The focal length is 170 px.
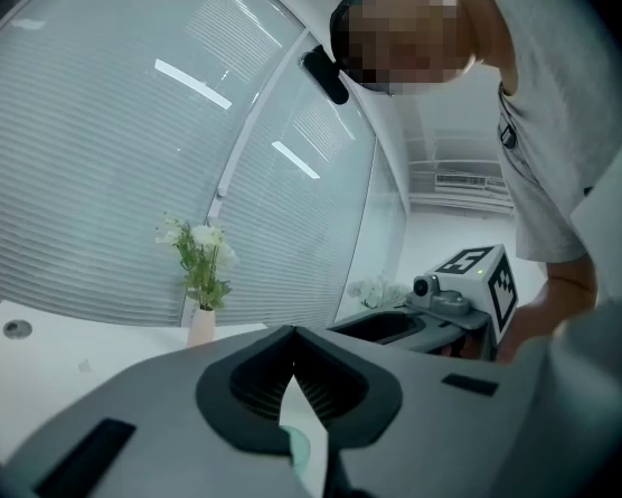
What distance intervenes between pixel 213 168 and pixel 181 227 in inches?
12.35

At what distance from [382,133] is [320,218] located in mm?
1380

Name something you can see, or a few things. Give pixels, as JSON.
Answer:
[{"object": "cup", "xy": [299, 445]}]

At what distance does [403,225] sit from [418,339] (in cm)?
329.7

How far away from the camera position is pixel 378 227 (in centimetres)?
176.1

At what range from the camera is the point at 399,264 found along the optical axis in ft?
10.32

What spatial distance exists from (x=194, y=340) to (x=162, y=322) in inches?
10.36

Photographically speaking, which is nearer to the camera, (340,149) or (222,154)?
(222,154)

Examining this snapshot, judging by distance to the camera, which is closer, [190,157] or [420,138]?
[190,157]

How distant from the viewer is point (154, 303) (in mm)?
380

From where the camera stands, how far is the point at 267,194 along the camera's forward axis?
65.5cm

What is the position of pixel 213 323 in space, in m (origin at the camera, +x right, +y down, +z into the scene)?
(-0.211, 0.166, 0.313)

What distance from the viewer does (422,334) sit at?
0.373ft

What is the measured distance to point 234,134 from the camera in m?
0.49

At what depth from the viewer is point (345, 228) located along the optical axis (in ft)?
3.88

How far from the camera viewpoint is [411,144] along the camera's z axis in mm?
2464

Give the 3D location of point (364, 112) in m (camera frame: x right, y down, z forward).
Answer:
(0.482, -1.172, 1.209)

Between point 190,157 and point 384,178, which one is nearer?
point 190,157
